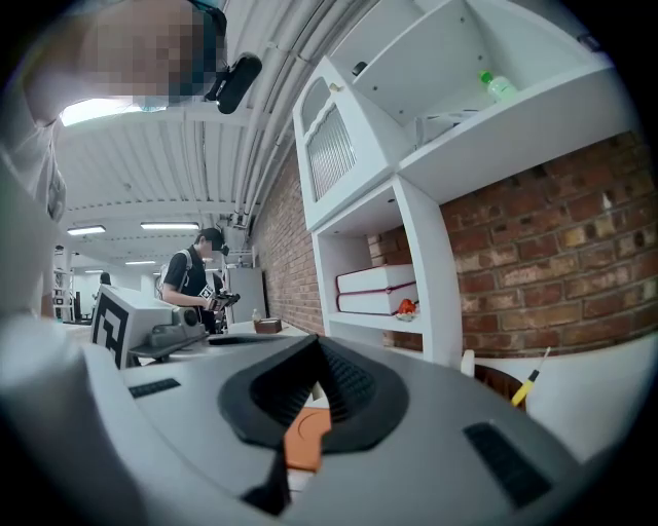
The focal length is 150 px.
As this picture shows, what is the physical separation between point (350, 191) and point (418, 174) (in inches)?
5.28

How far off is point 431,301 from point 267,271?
2239 mm

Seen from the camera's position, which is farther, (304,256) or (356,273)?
(304,256)

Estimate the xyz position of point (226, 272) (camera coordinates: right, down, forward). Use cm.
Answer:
(-136.1, 17.4, 208.5)

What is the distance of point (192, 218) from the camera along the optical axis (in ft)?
8.797

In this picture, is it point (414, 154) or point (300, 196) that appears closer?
point (414, 154)

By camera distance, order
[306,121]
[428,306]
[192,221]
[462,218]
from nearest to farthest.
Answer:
1. [428,306]
2. [462,218]
3. [306,121]
4. [192,221]

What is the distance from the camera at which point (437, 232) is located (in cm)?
27.5

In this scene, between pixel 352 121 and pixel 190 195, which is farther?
pixel 190 195

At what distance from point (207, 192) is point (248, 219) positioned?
909 mm

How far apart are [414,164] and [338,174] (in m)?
0.179

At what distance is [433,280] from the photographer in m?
0.213

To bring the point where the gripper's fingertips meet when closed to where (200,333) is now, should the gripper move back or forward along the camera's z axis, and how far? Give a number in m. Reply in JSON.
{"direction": "forward", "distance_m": 0.026}

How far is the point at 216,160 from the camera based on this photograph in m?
1.694

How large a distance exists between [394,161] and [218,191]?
3.055 meters

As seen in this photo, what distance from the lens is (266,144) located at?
4.248 feet

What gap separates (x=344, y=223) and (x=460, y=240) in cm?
34.9

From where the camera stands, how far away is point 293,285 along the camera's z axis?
1.415 meters

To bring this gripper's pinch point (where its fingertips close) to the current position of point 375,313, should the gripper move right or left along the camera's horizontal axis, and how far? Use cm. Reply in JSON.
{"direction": "right", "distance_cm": 13.1}

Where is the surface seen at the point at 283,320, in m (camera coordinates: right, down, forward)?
(-0.426, 0.697, 1.740)

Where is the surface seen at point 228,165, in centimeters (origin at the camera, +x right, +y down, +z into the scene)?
(-130.7, -137.6, 185.0)

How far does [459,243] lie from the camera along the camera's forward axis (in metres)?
0.363

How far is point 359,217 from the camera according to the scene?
35.7 cm

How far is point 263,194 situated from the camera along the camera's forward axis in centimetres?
232.9

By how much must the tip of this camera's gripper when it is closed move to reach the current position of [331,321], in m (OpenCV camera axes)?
(0.040, 0.113, 0.304)

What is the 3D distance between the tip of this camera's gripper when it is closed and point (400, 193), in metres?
0.242

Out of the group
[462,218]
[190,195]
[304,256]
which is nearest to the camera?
[462,218]
